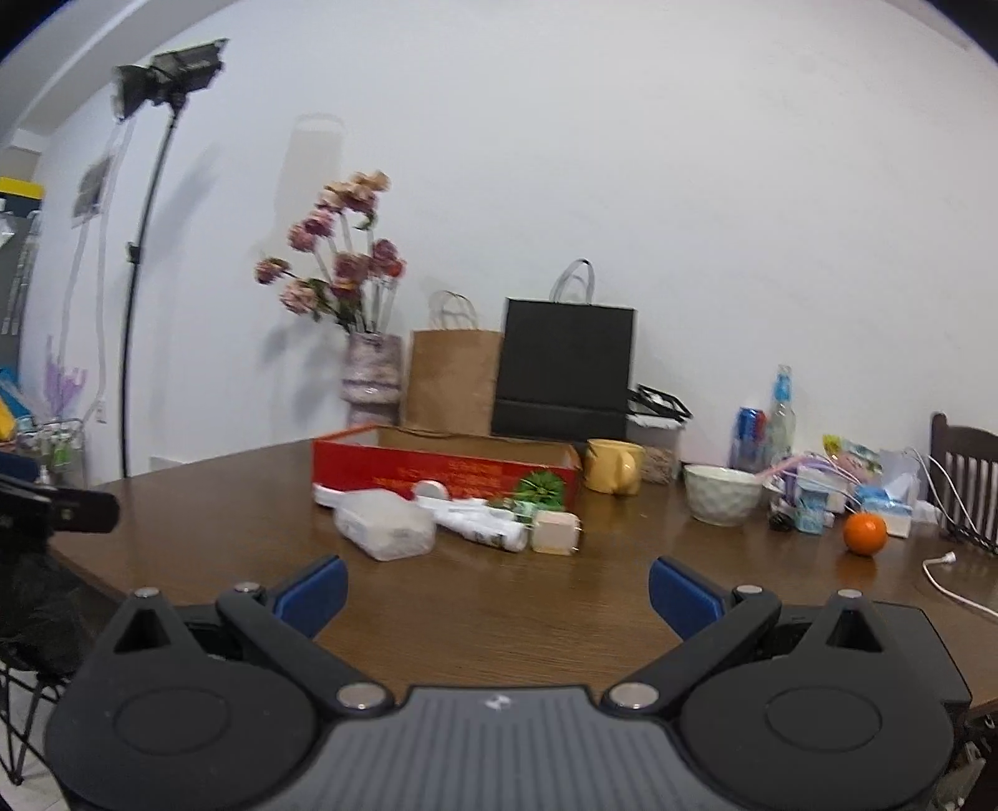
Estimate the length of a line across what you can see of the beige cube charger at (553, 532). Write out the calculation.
True size ≈ 4.8 cm
Edge pixels: (531, 530), (580, 535)
Apparent size = √((580 - 531)² + (535 - 530)²) = 49 px
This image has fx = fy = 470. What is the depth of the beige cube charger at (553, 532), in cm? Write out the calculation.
Distance from the camera = focal length · true size / apparent size = 470 · 4.8 / 49 = 46.0 cm
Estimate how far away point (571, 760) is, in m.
0.044
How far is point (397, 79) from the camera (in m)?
0.951
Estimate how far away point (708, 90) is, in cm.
80.3
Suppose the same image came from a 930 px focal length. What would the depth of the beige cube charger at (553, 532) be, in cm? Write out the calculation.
Distance from the camera = focal length · true size / apparent size = 930 · 4.8 / 49 = 91.1 cm
